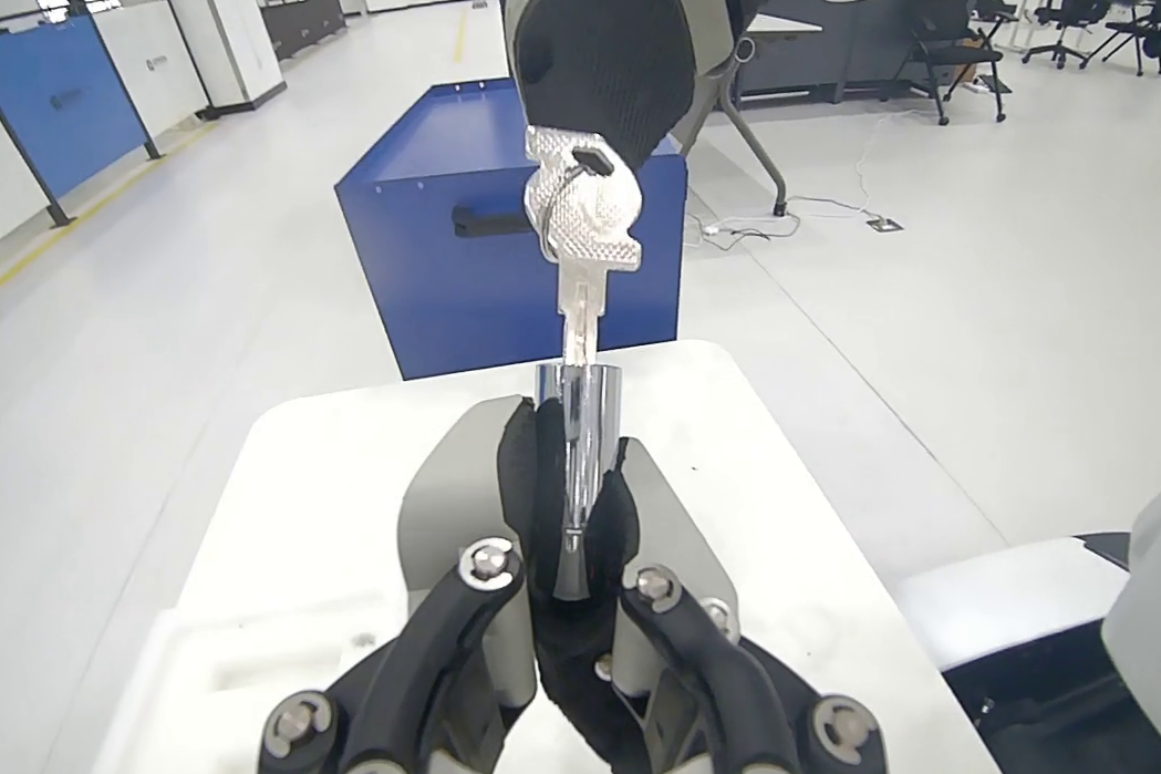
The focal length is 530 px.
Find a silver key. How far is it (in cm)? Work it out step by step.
Position in the image: (579, 197)
Edge pixels: (579, 364), (584, 133)
Size in the image = √((584 − 579)² + (364 − 133)²) = 231 px
Real size ≈ 5.3 cm
Depth = focal length × real size ÷ size in the image = 530 × 5.3 ÷ 231 = 12.2 cm
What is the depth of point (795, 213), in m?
2.436
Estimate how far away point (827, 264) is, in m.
2.085
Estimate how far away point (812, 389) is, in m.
1.571
